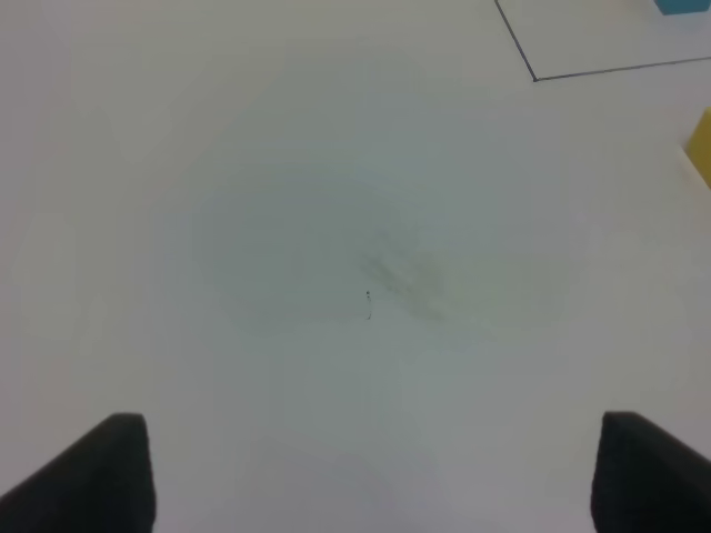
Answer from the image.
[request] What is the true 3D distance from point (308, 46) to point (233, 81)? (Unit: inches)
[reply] 2.6 in
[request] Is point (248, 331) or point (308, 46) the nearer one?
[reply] Point (248, 331)
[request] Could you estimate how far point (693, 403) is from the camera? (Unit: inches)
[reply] 13.8 in
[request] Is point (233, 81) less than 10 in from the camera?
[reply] Nope
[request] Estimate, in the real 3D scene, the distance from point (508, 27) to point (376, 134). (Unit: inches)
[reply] 6.2 in
